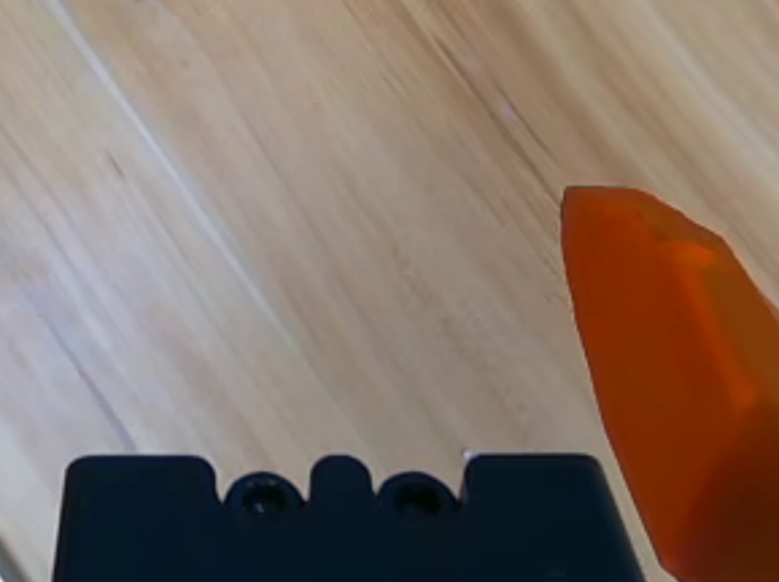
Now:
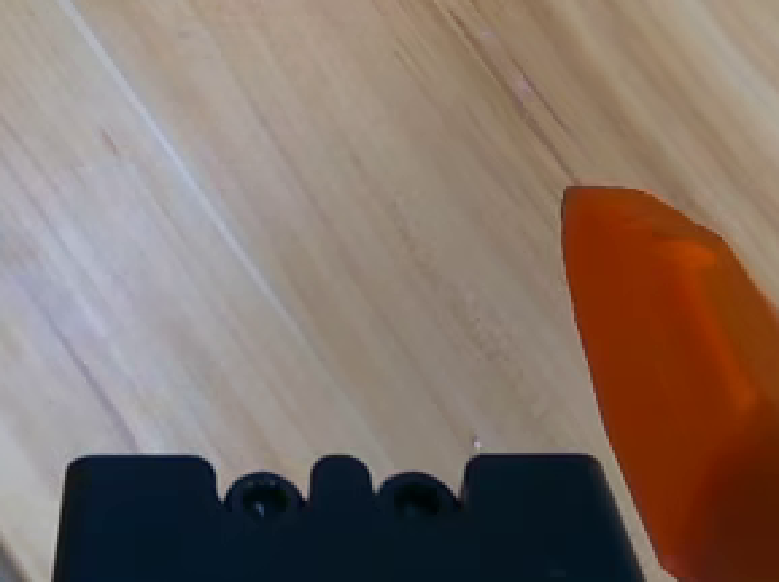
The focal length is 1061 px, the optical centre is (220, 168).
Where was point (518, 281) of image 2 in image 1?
[505, 298]
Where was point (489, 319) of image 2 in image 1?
[477, 334]
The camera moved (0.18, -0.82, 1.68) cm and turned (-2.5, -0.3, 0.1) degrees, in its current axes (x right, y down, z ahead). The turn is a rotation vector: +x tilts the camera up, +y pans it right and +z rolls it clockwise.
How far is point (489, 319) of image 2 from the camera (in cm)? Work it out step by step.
Same point in image 1: (477, 334)
Lens distortion: small
Corrected for the turn = (477, 334) rotated by (2.5, 0.3, -0.1) degrees = (482, 287)
Disparity in y = 287 - 319 = -32 px
Pixels from centre = 287 - 168 = 119 px
Depth = (focal length * move down - pixels from centre * move ahead) / disparity = (1061 * (-0.82) - 119 * 1.68) / (-32) = (-870.02 - 199.92) / (-32) = -1069.94 / (-32) = 33.4 cm
